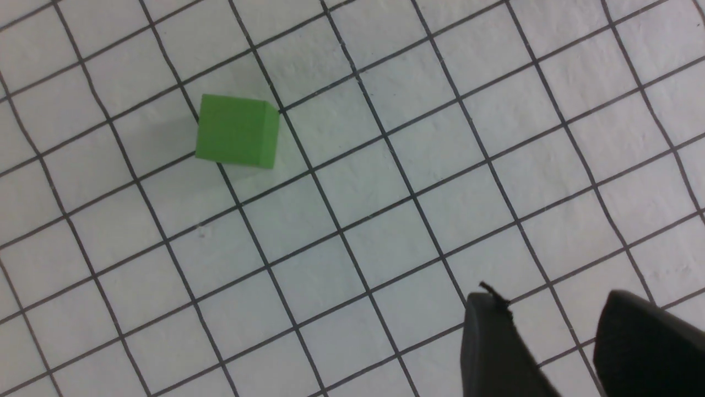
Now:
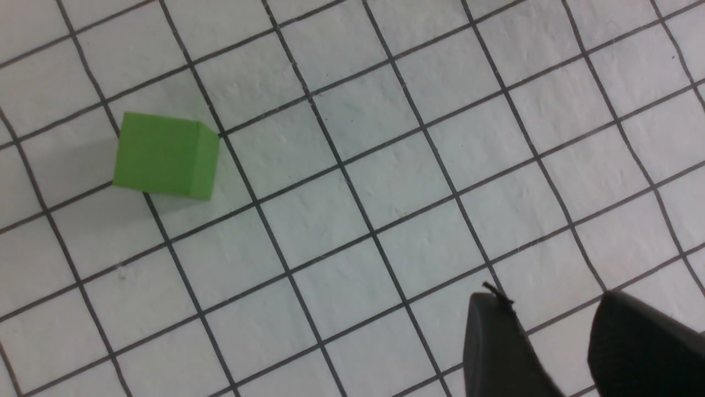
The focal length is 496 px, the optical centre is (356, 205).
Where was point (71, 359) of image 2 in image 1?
[163, 302]
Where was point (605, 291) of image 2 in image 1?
[625, 245]
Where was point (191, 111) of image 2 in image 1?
[255, 90]
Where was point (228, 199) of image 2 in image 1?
[288, 168]
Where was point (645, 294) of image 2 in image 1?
[662, 249]
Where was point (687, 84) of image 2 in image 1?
out of view
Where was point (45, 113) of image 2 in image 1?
[130, 96]
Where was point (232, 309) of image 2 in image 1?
[293, 261]
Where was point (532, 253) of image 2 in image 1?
[558, 212]
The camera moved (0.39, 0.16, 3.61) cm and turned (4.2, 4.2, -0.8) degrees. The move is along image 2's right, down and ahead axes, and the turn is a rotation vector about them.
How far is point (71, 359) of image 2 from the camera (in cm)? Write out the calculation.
In image 1: (163, 302)
Lens distortion: small
Corrected for the turn = (163, 302) rotated by (-4.2, -4.2, 0.8) degrees = (114, 341)
Disparity in x = 114 - 71 = 43 px
Pixels from centre = 114 - 356 = -242 px
Depth = (focal length × move right - pixels from centre × move ahead) / disparity = (496 × 0.39 - (-242) × 3.61) / 43 = (193.44 - (-873.62)) / 43 = 1067.06 / 43 = 24.8 cm
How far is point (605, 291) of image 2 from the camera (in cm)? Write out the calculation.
In image 1: (625, 245)
Lens distortion: small
Corrected for the turn = (625, 245) rotated by (-4.2, -4.2, 0.8) degrees = (581, 283)
Disparity in x = 581 - 605 = -24 px
Pixels from centre = 581 - 356 = 225 px
Depth = (focal length × move right - pixels from centre × move ahead) / disparity = (496 × 0.39 - 225 × 3.61) / (-24) = (193.44 - 812.25) / (-24) = -618.81 / (-24) = 25.8 cm
